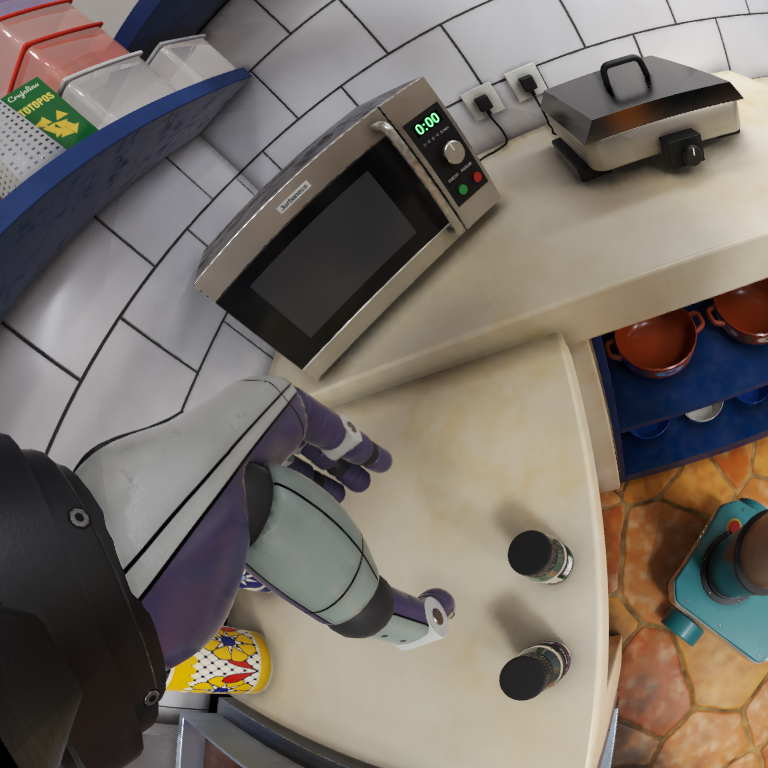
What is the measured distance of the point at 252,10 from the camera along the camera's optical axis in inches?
19.57

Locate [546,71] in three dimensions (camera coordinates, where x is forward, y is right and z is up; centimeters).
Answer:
(58.1, 38.9, 74.8)

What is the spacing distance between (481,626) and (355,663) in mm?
177

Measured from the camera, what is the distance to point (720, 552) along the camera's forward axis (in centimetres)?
48.9

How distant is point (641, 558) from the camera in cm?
85.1

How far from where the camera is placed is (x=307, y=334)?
583 millimetres

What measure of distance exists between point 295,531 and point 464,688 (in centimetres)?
36.7

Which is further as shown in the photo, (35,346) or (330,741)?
(35,346)

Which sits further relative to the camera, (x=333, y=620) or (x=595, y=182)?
(x=595, y=182)

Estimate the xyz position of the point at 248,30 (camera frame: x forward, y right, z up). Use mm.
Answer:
(543, -331, 863)

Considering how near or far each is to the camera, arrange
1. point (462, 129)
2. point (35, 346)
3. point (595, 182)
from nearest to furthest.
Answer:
point (35, 346) → point (595, 182) → point (462, 129)

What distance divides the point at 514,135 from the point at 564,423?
78.4 centimetres

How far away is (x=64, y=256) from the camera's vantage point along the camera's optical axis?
453 mm

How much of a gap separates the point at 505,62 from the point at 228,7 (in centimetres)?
69.0

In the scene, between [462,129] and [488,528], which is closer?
[488,528]

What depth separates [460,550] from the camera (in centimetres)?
38.2

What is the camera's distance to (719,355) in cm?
64.3

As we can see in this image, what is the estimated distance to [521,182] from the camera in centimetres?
61.4

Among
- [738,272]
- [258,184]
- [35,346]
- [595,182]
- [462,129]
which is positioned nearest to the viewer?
[738,272]

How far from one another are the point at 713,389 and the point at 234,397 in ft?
3.248

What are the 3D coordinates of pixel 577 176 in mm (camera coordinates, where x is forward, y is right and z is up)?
(521, 351, 376)

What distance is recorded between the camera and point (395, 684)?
323 millimetres

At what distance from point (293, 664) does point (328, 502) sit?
0.514 meters
